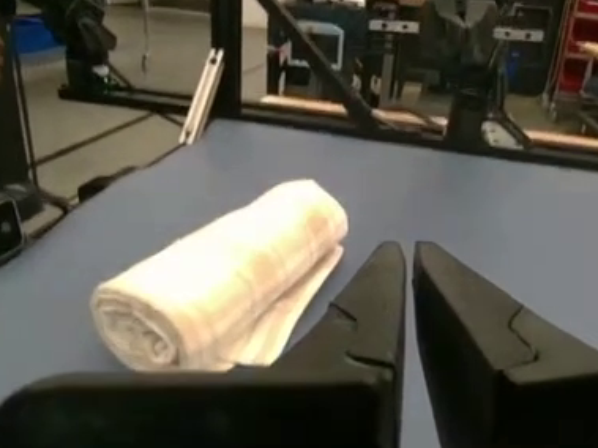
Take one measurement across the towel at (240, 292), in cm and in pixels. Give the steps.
Actual size ≈ 18.4 cm
Endpoints: (120, 359), (344, 235)
Apparent size = √((344 - 120)² + (359 - 235)²) = 256 px
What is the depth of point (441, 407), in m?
0.082
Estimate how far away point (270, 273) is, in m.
0.340
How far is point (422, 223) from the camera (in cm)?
51.3
